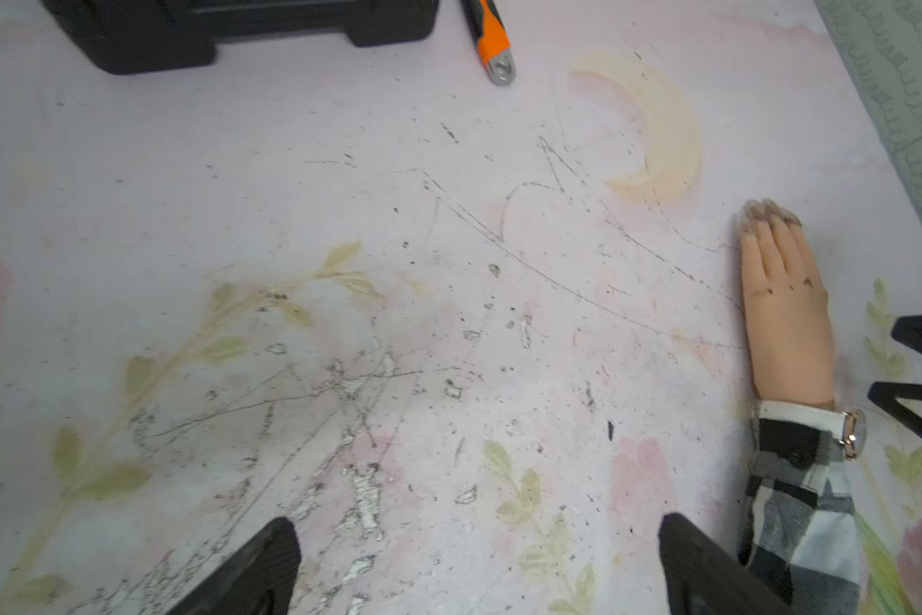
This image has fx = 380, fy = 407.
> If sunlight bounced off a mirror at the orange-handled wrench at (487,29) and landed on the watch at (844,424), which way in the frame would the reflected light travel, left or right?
right
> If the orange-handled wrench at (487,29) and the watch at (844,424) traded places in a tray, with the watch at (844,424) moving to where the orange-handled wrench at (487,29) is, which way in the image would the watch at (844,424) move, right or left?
left
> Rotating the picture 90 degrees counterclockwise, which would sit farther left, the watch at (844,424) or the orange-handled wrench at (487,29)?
the orange-handled wrench
